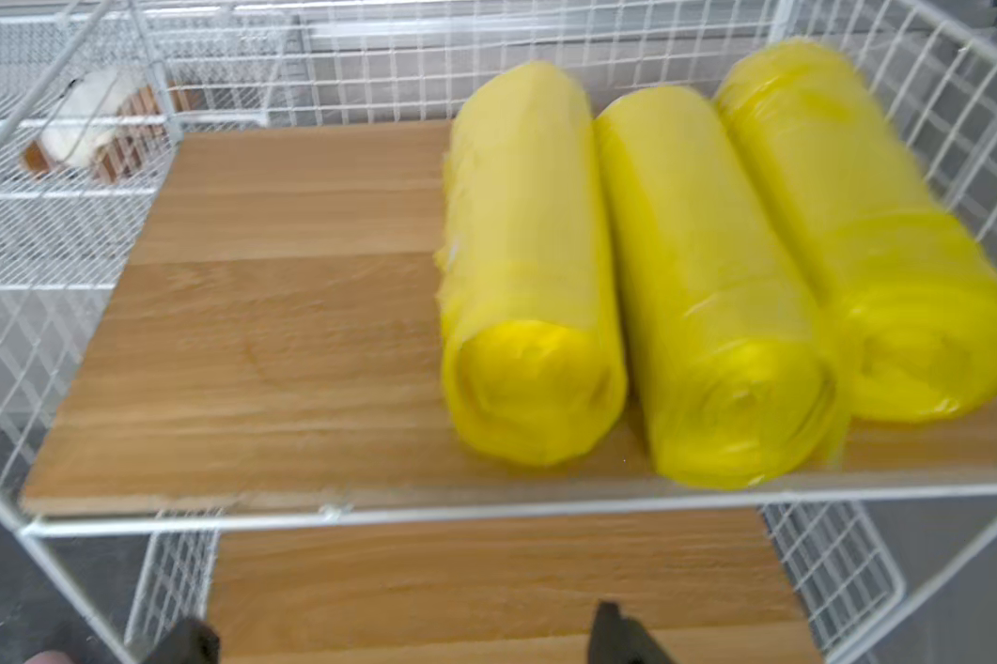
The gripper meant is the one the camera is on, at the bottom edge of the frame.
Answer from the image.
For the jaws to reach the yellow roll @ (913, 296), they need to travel 0.122 m right, 0.016 m up and 0.076 m forward.
